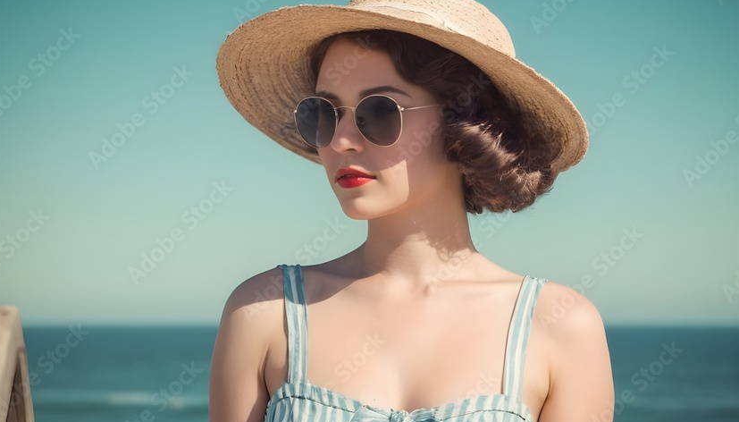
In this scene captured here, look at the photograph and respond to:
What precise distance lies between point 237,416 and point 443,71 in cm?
118

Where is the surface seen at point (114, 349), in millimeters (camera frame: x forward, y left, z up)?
(43839, 12904, -6996)

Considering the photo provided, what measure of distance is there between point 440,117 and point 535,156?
0.42m

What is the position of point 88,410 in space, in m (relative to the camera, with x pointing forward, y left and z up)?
(22.98, 7.46, -5.31)

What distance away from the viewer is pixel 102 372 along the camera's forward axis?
30440 mm

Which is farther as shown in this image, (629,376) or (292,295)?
(629,376)

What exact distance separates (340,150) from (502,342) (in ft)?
2.39

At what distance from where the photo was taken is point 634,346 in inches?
1960

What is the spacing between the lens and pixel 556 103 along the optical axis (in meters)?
2.67

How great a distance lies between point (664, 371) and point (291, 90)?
91.1ft

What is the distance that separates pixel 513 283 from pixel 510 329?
0.64 feet

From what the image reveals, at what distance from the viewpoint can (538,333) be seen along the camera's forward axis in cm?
252

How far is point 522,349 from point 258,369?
771 mm

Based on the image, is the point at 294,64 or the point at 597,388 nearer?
the point at 597,388

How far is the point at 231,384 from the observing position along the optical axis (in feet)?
8.28

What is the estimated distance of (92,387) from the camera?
26.7 metres

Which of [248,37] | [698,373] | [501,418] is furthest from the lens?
[698,373]

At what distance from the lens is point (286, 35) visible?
279cm

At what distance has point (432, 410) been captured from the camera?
2328 mm

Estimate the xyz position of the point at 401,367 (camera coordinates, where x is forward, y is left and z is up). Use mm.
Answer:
(2463, -92, -448)

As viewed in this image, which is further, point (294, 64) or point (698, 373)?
point (698, 373)

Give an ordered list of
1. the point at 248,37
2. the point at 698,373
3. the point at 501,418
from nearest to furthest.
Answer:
the point at 501,418 → the point at 248,37 → the point at 698,373

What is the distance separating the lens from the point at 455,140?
2.56 metres
